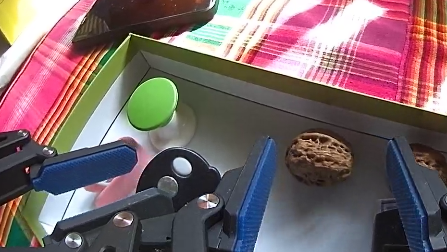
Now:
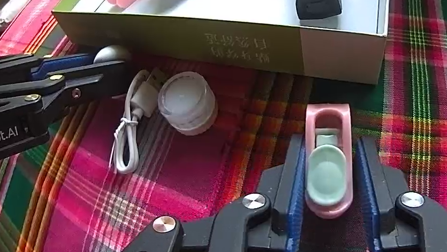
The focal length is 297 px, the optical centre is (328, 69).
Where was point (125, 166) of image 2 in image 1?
out of view
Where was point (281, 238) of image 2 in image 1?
on the gripper
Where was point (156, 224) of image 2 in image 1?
on the gripper
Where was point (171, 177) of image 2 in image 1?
out of view
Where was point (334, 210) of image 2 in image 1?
out of view
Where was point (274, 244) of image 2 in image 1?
on the gripper
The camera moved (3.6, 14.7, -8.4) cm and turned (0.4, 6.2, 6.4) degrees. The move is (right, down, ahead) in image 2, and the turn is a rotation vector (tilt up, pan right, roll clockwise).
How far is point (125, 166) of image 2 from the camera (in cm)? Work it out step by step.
Match in image 1: out of view, so can't triangulate
Depth ≈ 11.7 cm
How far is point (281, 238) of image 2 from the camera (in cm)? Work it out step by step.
Match in image 1: it moves with the camera, so can't triangulate
Depth ≈ 6.8 cm
